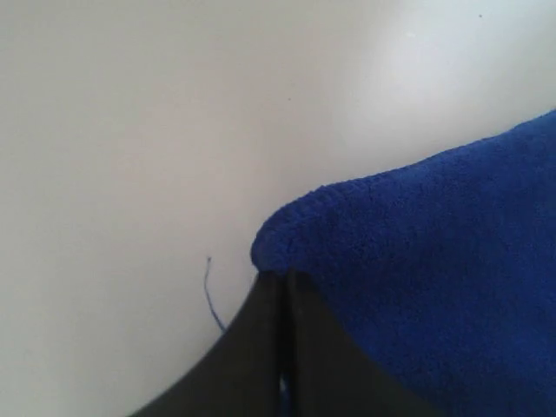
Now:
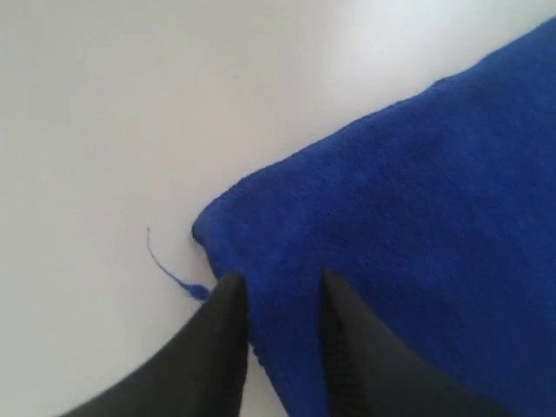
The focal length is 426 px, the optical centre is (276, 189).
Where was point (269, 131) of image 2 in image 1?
[322, 166]
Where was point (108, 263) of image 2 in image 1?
[126, 302]
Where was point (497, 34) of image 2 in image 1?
out of view
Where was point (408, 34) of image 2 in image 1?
[478, 75]
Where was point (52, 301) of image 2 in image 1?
[56, 342]
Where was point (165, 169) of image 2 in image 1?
[203, 198]
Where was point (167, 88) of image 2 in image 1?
[212, 108]
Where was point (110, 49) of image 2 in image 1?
[155, 61]
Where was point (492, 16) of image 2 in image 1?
out of view
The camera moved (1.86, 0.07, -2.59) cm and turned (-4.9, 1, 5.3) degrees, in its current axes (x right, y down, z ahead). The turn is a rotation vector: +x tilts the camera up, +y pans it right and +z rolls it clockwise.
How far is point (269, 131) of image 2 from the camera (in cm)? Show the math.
In image 1: (322, 166)
Lens distortion: small
With the camera's turn undone = (322, 166) rotated by (4.9, -1, -5.3) degrees = (311, 125)
Disparity in x = 311 - 269 = 42 px
Pixels from centre = 311 - 276 = 35 px
Depth = (focal length · move right - pixels from centre · move ahead) / disparity = (426 · 1.86 - 35 · (-2.59)) / 42 = (792.36 - (-90.65)) / 42 = 883.01 / 42 = 21.0 cm
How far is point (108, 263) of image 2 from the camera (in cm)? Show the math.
In image 1: (126, 302)
Lens distortion: small
With the camera's turn undone = (126, 302) rotated by (4.9, -1, -5.3) degrees = (130, 278)
Disparity in x = 130 - 108 = 22 px
Pixels from centre = 130 - 276 = -146 px
Depth = (focal length · move right - pixels from centre · move ahead) / disparity = (426 · 1.86 - (-146) · (-2.59)) / 22 = (792.36 - 378.14) / 22 = 414.22 / 22 = 18.8 cm
